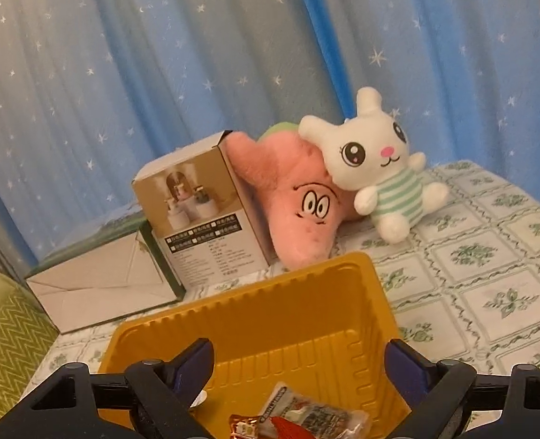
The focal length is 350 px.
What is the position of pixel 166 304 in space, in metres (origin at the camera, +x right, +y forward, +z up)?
(-0.154, 0.493, -0.121)

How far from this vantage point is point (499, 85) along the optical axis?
1.755ft

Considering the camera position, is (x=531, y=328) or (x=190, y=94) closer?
(x=531, y=328)

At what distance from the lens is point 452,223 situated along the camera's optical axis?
1.332ft

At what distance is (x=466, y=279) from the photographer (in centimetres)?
31.0

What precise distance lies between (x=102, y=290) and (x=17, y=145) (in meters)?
0.81

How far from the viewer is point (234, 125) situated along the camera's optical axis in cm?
72.1

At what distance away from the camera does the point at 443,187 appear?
1.328 feet

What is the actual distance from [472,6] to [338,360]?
2.112 feet

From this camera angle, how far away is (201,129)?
73.8cm

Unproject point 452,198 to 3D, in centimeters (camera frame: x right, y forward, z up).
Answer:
(26.4, 46.5, 3.6)

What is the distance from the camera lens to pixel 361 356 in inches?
10.91

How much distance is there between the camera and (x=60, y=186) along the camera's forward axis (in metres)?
0.94

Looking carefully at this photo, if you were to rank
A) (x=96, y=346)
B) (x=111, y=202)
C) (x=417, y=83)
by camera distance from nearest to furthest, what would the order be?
1. (x=96, y=346)
2. (x=417, y=83)
3. (x=111, y=202)

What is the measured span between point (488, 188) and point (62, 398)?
53.9 cm

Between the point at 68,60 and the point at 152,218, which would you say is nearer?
the point at 152,218

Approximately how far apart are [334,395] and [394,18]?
0.56 meters

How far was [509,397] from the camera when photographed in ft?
0.19

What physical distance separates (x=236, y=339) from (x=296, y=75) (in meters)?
0.44

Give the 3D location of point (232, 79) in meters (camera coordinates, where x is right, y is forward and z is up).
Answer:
(-0.078, 0.668, 0.285)

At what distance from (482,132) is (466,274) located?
422mm

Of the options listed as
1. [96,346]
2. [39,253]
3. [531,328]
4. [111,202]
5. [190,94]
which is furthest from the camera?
[39,253]

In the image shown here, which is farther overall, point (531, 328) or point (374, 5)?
point (374, 5)
